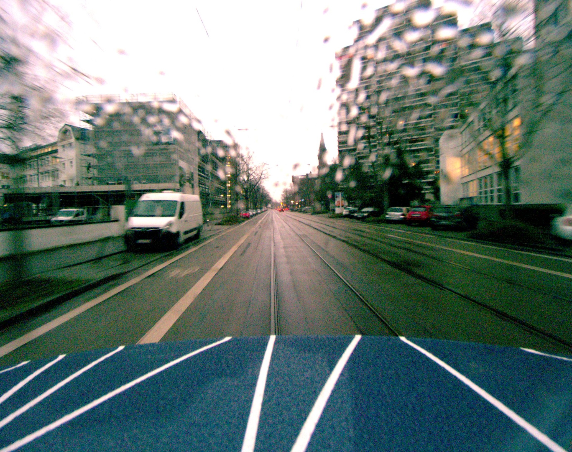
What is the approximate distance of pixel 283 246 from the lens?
433 inches

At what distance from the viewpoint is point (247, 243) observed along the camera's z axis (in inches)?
475

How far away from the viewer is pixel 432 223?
1525 cm

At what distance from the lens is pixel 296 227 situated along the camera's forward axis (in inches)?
804

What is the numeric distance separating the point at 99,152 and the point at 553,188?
192ft

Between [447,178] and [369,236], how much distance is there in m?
30.1

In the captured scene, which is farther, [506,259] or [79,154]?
[79,154]

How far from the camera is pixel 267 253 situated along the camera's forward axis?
369 inches

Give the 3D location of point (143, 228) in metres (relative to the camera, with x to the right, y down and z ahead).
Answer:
(-5.48, 0.09, 9.35)

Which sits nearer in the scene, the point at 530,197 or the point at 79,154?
the point at 530,197

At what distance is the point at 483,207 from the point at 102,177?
53669 millimetres

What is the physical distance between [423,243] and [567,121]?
16.7 meters

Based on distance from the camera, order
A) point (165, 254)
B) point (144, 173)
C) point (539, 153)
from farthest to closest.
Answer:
point (144, 173)
point (539, 153)
point (165, 254)

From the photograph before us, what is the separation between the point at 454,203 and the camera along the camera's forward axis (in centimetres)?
3634

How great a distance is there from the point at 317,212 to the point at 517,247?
4617 centimetres

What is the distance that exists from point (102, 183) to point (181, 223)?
4399 cm

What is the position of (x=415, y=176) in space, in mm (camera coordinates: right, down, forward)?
(14957, -5825, 29995)

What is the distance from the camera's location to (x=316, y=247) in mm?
10524

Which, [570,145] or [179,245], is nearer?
[179,245]

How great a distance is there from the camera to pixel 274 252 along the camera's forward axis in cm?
948

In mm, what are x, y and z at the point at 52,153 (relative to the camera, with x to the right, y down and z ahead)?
(-59759, -18358, 59965)

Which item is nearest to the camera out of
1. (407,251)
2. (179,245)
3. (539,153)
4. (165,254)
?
(407,251)

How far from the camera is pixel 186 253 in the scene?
10.1m
